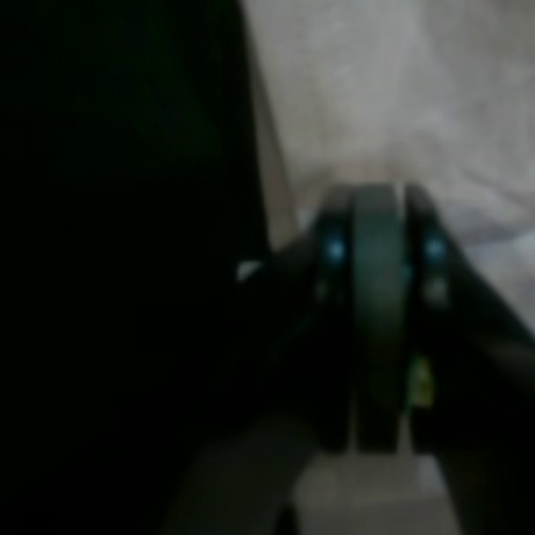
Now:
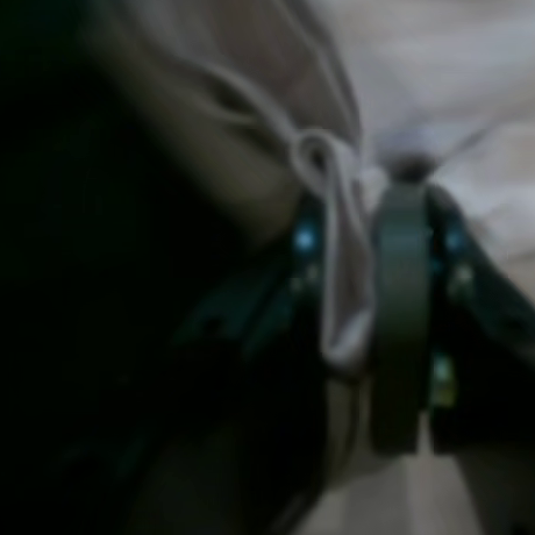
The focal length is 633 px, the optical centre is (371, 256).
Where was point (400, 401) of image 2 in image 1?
on the gripper
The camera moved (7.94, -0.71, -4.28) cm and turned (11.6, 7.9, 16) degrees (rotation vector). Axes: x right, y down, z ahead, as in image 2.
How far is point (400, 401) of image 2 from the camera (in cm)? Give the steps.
Same point in image 1: it moves with the camera, so can't triangulate
Estimated depth ≈ 9.8 cm
